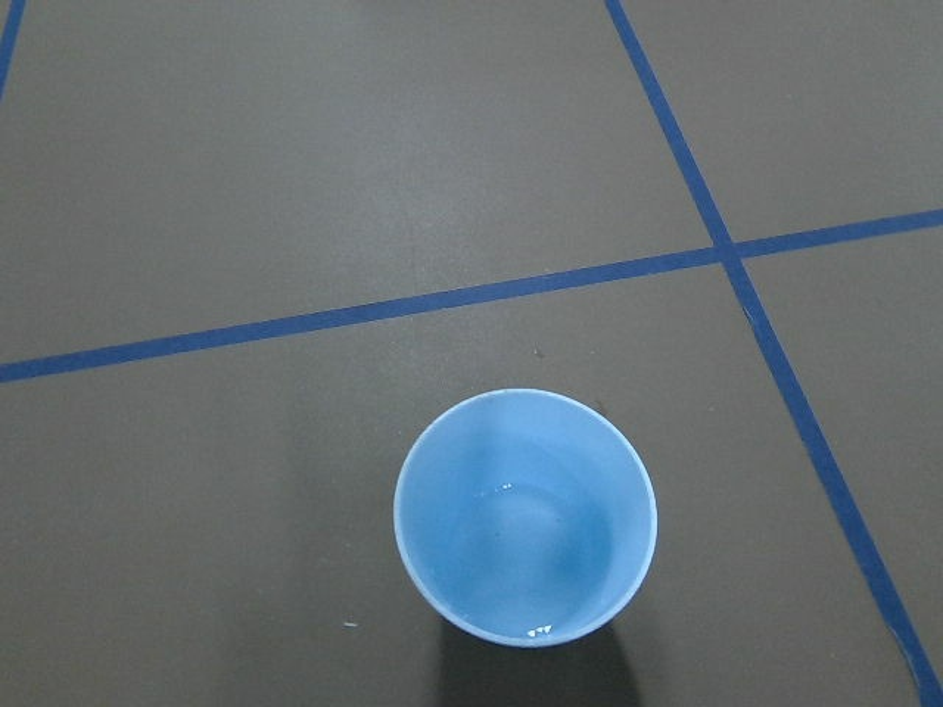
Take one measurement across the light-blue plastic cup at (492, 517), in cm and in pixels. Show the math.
Actual span ≈ 7.7 cm
Opposite edges: (395, 517), (656, 517)
Span in the image = 656 − 395 = 261 px
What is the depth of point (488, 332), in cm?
33.0
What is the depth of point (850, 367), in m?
0.317
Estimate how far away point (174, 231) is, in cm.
36.3
